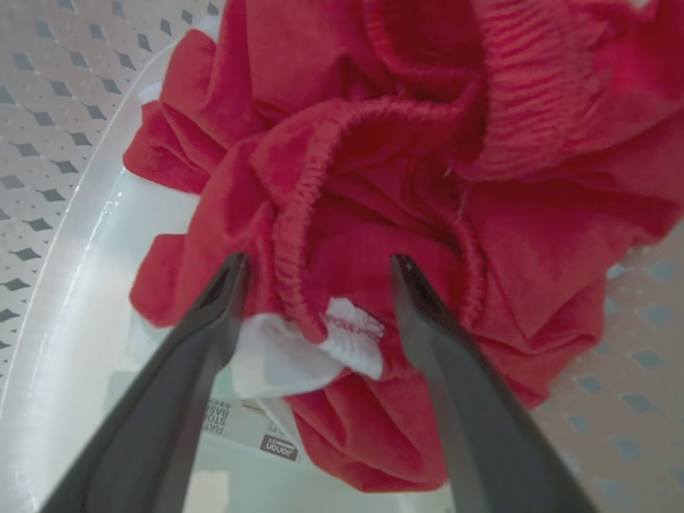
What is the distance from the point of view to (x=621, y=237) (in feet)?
0.329

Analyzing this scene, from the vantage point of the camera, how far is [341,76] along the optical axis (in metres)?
0.103

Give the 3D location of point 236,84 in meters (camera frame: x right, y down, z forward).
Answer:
(-0.035, -0.058, 0.112)

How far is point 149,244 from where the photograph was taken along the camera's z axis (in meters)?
0.146

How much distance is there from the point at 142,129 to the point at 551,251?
15.0cm

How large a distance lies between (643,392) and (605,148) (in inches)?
2.63

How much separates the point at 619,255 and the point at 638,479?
58mm

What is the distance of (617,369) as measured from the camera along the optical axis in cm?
10.8

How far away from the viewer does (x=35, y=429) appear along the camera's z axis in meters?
0.129

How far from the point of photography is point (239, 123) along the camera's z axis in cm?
11.8

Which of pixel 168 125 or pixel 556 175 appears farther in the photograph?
pixel 168 125

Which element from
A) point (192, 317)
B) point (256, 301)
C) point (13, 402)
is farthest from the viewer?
point (13, 402)

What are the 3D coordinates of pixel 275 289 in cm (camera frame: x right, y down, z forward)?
(-1.9, 0.9, 10.0)

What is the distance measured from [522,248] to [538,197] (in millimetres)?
16

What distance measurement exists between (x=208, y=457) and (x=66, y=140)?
141 mm

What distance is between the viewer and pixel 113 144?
0.138 metres

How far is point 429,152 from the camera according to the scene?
0.104 m

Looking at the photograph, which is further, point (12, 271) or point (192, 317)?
point (12, 271)

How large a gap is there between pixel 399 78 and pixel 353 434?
107mm

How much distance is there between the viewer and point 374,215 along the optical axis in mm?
120

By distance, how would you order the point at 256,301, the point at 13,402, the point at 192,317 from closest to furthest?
1. the point at 192,317
2. the point at 256,301
3. the point at 13,402

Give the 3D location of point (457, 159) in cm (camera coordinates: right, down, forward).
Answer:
(3.2, -2.7, 9.9)
